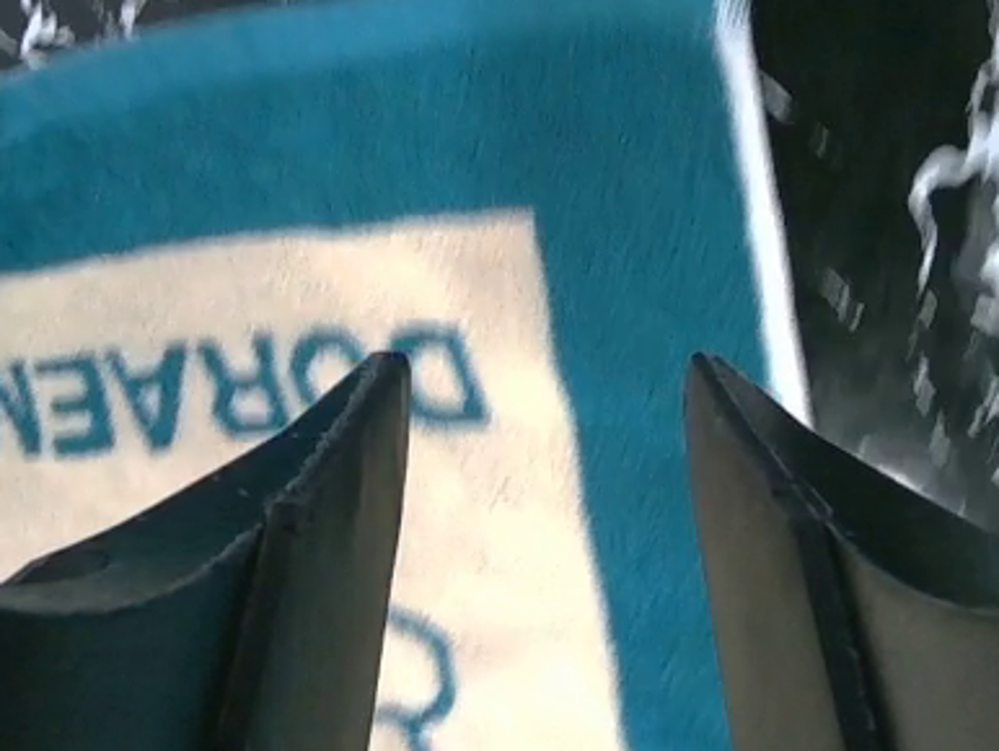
the towel at (490, 169) lateral position vs fingertips: left by 12 mm
